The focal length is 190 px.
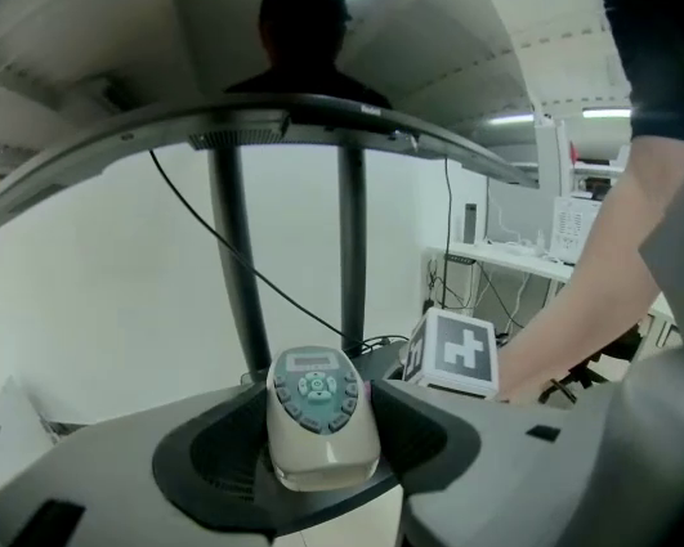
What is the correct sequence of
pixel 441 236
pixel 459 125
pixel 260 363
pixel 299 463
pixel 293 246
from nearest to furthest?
pixel 299 463 → pixel 459 125 → pixel 260 363 → pixel 293 246 → pixel 441 236

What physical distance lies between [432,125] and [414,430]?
0.867 ft

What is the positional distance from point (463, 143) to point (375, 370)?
41.1cm

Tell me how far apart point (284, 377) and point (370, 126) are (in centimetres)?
21.7

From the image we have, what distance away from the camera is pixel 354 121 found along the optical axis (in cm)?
15.4

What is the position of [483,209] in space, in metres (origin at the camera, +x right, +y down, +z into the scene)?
(0.934, -0.428, 1.123)

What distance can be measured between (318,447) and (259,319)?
26.5 centimetres

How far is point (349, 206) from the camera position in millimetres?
327

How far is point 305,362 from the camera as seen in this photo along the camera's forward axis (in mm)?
103

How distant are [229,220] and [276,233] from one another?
44.3 cm

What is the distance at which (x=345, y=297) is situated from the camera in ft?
1.23

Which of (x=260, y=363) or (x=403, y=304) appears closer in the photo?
(x=260, y=363)

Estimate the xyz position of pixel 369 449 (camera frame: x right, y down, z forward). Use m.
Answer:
(0.015, 0.086, 0.075)

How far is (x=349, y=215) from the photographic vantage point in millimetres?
332

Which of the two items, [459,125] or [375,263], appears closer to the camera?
[459,125]

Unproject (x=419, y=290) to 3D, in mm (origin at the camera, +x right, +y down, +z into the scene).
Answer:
(432, 90, 1054)

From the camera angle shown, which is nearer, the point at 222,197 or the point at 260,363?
the point at 222,197

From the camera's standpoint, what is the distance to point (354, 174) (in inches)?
12.18

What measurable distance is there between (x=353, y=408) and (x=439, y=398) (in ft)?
0.14

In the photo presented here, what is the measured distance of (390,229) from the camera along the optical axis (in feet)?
2.86

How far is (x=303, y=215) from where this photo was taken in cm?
69.0

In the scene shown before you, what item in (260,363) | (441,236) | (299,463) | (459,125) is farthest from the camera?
(441,236)

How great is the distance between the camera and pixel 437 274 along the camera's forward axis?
3.357 ft
